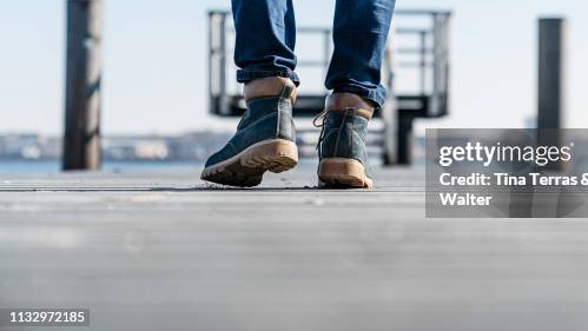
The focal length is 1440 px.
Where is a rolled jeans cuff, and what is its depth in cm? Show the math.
Pixel: (265, 74)
Endpoints: (236, 74), (299, 78)
Span in pixels = √((299 - 236)² + (78 - 74)²) = 63 px
Actual span ≈ 16.5 cm
Depth = focal length × actual span / span in pixels = 1440 × 16.5 / 63 = 377.1 cm
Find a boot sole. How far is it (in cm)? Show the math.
Pixel: (253, 164)
Endpoints: (202, 179), (297, 149)
Span in pixels = √((297 - 202)² + (179 - 149)²) = 100 px
Actual span ≈ 25.8 cm
Depth = focal length × actual span / span in pixels = 1440 × 25.8 / 100 = 371.5 cm
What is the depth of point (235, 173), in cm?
374.3
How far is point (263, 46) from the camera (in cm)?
367.5
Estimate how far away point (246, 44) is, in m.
3.687
